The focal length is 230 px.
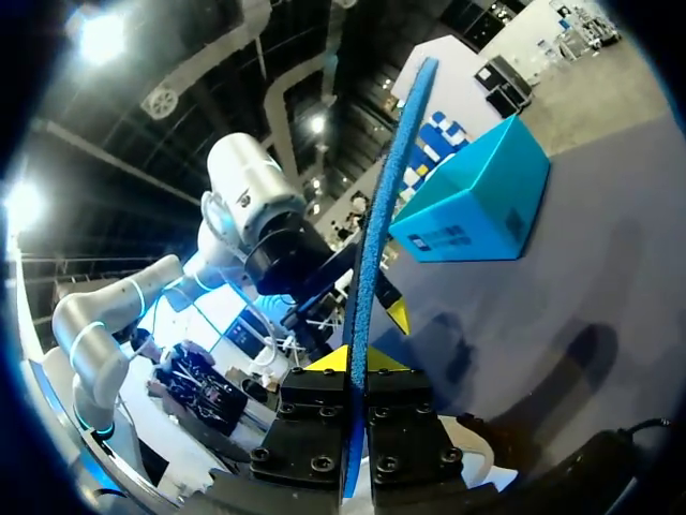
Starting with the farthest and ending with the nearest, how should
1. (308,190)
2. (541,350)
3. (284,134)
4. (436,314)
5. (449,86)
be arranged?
(308,190) > (284,134) > (449,86) > (436,314) > (541,350)

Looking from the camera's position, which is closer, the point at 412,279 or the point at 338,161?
the point at 412,279

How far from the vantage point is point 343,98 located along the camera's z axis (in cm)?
587.4

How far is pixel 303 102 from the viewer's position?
5077 millimetres

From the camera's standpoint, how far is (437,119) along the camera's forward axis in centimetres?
290.5

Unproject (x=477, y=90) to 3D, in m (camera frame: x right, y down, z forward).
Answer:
(2.899, -4.200, 3.684)

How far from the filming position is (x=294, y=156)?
262.07 inches

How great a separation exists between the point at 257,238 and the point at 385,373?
231 millimetres

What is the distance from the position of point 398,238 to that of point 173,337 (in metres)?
1.849

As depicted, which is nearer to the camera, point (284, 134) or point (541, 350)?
point (541, 350)

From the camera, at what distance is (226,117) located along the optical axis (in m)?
3.752

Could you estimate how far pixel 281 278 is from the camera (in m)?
0.198

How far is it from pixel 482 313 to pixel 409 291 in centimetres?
27.3

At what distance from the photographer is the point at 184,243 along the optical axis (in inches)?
202.82

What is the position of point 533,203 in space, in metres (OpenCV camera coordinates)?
(0.318, -0.110, 0.308)

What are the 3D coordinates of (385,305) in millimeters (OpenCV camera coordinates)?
(27, 41, 223)

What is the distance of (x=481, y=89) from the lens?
3.615m

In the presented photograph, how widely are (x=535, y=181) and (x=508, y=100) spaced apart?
18.686ft

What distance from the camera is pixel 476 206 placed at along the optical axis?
0.287 metres

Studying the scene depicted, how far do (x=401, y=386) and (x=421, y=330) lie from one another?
351mm

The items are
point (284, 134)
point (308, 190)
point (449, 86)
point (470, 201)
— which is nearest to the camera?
point (470, 201)

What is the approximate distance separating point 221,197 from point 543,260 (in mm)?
469

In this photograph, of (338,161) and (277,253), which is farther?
(338,161)
